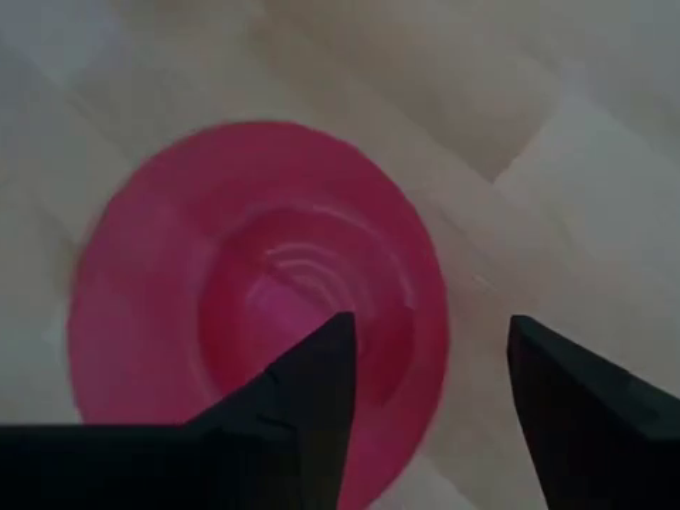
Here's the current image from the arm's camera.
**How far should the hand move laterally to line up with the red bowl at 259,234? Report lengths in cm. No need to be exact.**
6 centimeters left

